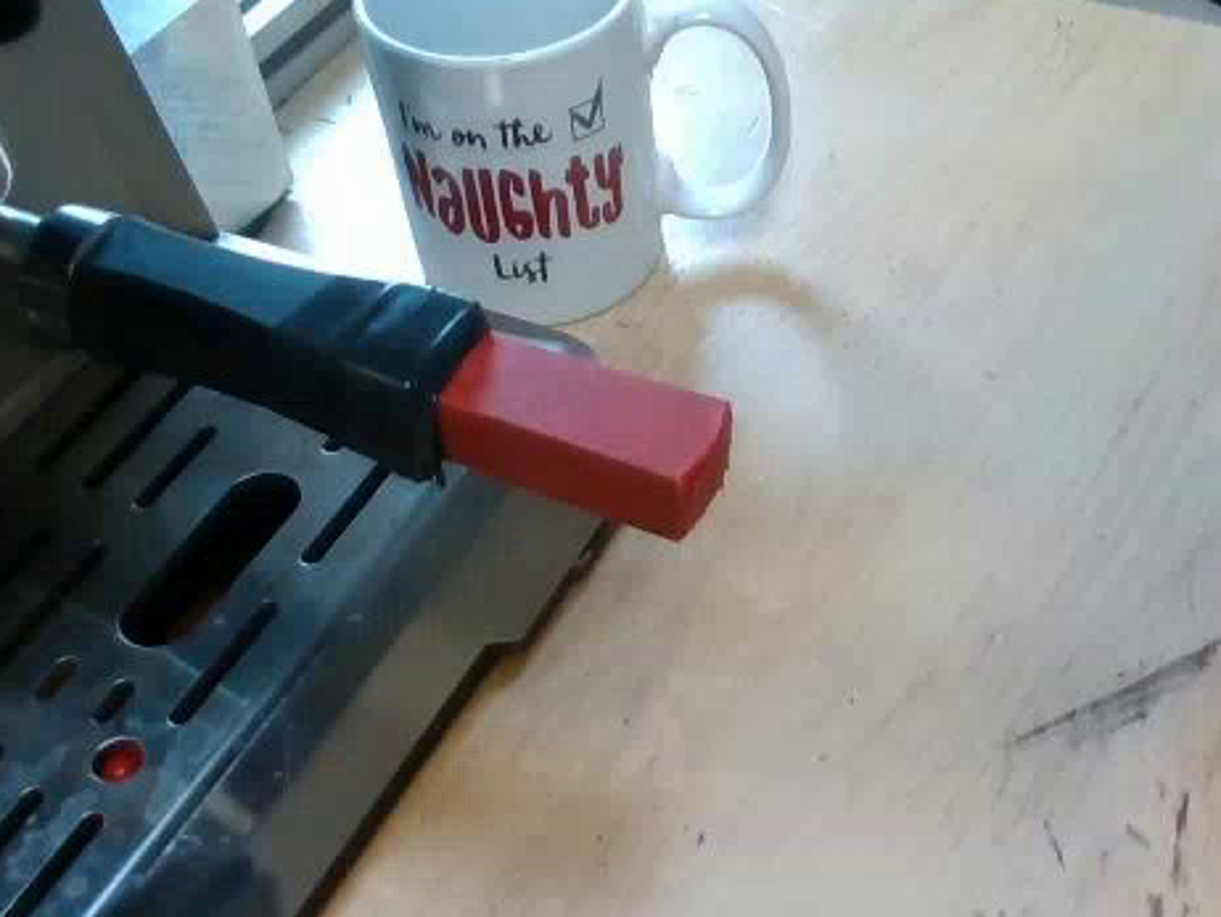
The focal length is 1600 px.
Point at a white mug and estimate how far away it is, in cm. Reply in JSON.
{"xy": [516, 231], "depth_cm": 48.2}
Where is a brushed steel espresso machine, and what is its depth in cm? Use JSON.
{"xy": [212, 572], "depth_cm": 38.0}
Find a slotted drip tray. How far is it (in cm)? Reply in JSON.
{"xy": [183, 624], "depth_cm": 37.1}
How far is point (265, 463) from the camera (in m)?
0.394
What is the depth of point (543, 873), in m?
0.383
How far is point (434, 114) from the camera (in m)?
0.454
